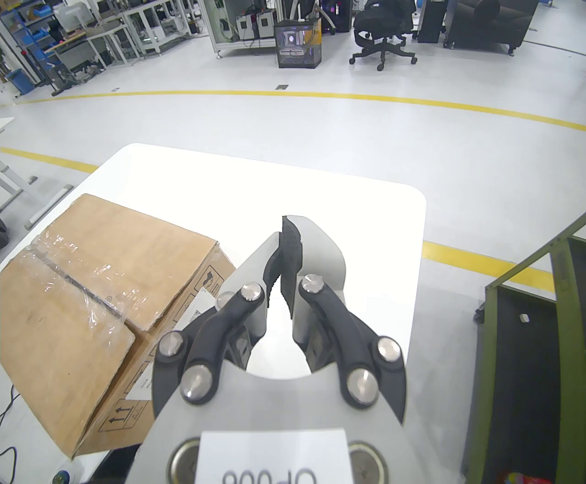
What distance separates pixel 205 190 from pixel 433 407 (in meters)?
1.033

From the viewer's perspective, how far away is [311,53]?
7.523 feet

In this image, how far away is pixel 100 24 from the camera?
331.5cm

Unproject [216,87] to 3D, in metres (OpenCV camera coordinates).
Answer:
(-0.757, -1.693, 2.442)

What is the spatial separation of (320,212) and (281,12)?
317.3cm

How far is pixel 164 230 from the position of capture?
0.952 ft

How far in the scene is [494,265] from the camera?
0.937m

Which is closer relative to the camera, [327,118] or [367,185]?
[367,185]

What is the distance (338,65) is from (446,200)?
207.5 centimetres

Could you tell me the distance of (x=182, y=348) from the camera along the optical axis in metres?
0.070

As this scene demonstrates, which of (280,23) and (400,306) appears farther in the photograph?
(280,23)

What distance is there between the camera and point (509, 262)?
93.1 centimetres

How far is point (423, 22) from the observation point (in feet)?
7.563

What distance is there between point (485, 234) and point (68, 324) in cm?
148.0

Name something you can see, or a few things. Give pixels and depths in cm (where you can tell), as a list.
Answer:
- dark green cart (526, 367)
- box (91, 274): 26.4 cm

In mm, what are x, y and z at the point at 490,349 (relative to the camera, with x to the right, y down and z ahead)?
(689, 373, 665)

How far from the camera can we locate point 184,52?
3.527 m

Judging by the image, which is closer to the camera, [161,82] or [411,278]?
[411,278]
